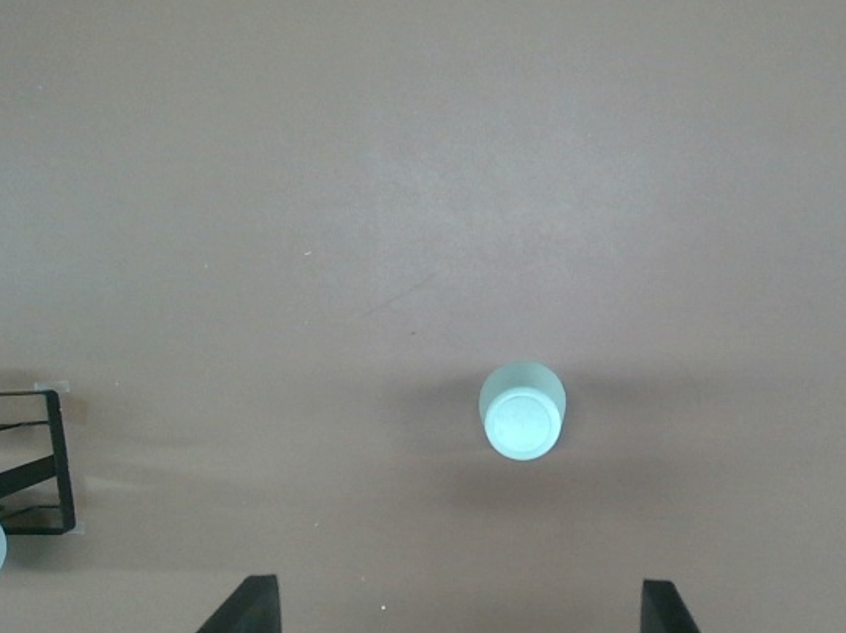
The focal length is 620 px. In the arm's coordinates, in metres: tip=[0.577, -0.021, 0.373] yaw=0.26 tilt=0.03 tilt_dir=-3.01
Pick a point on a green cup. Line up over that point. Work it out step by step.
Green cup: pixel (525, 412)
Spot straight below the gripper: (499, 408)
Gap right in the picture ~ 0.019 m
Gap up in the picture ~ -0.004 m
Picture right, in the arm's axes = (cos(yaw), sin(yaw)) = (cos(0.26), sin(0.26)) = (0.966, 0.257)
Picture up, in the arm's axes = (-sin(yaw), cos(yaw)) = (-0.257, 0.966)
Move = gap right * picture right + gap up * picture up = 0.019 * (0.966, 0.257) + (-0.004) * (-0.257, 0.966) = (0.019, 0.001) m
Target = tip + move = (0.577, -0.021) + (0.019, 0.001) = (0.596, -0.020) m
Distance to move = sqrt(0.019**2 + 0.001**2) = 0.019 m
Lined up before the move (within 0.02 m)? 0.019 < 0.02, so yes
